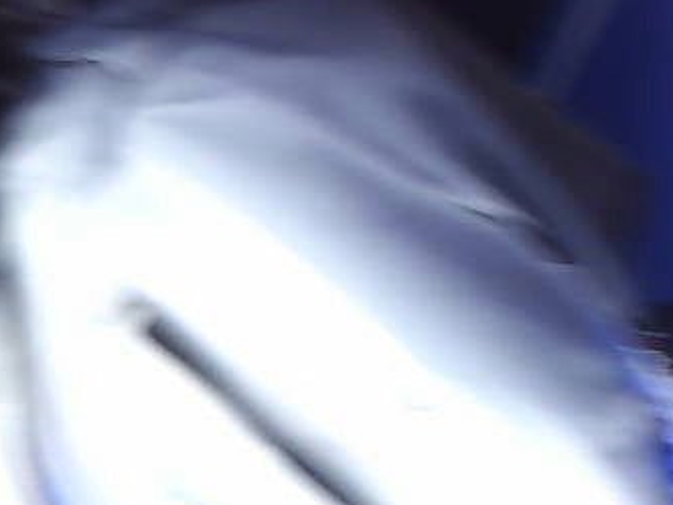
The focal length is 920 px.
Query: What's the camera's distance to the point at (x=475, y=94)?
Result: 47.4 cm
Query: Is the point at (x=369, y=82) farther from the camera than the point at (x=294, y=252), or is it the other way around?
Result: the point at (x=369, y=82)
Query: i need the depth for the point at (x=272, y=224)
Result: 35.6 cm
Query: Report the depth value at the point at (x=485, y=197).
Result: 43.2 cm
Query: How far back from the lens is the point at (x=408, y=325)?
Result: 37.3 cm
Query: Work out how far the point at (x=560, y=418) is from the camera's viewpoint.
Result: 41.3 cm
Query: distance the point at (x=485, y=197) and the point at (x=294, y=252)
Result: 11.7 cm
